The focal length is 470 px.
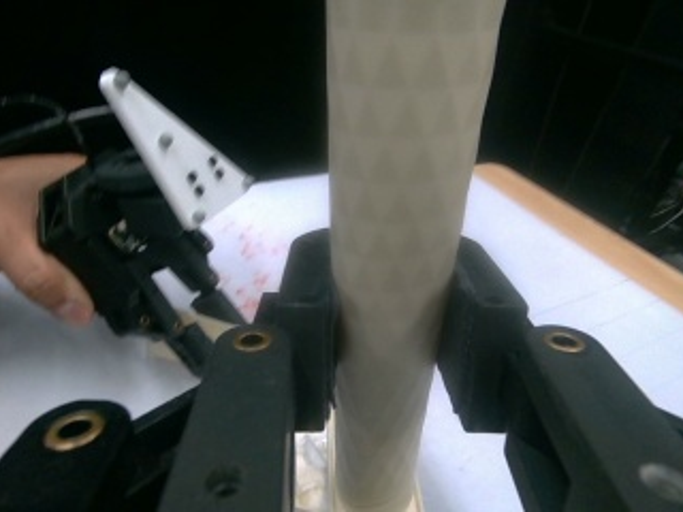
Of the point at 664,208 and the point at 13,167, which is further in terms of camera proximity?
the point at 664,208

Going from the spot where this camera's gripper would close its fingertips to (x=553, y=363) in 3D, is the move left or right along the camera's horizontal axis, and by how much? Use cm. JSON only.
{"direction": "right", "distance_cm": 2.1}

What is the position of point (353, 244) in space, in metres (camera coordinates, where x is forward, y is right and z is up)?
(0.079, 0.002, 0.002)

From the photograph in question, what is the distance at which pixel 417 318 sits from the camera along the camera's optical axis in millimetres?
86

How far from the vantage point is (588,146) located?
4.065 feet

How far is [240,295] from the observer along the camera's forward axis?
354 millimetres

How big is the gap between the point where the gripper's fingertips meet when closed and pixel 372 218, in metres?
0.040

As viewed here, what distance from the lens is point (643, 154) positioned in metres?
1.319

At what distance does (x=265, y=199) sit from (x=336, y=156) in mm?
412

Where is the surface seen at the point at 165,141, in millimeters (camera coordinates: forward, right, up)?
(209, -79, 51)

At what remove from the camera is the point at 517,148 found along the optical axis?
56.17 inches

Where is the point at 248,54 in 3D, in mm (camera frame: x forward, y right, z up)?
(1047, -210, 456)

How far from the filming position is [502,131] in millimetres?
1452

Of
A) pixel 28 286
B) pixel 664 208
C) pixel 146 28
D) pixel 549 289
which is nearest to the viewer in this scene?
pixel 28 286

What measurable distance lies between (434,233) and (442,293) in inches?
0.59

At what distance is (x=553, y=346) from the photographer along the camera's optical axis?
70mm

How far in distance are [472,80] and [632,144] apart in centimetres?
147.8

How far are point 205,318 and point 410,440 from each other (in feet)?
0.691

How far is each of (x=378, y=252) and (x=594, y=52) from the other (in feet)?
4.353

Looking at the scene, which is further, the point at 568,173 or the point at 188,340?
the point at 568,173

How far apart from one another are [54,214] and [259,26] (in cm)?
92.9

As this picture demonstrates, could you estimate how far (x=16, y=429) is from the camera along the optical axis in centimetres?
25.0

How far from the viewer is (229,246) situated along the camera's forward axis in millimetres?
403

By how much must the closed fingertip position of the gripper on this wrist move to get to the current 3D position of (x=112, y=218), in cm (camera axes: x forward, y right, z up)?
(12.4, -12.6, 2.5)

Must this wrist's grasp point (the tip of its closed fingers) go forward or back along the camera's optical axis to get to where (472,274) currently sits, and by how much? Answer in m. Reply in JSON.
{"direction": "back", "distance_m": 0.027}

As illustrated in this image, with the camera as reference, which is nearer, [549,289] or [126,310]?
[126,310]

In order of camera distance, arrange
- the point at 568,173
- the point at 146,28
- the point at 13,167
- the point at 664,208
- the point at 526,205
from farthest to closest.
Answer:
the point at 664,208, the point at 568,173, the point at 146,28, the point at 526,205, the point at 13,167
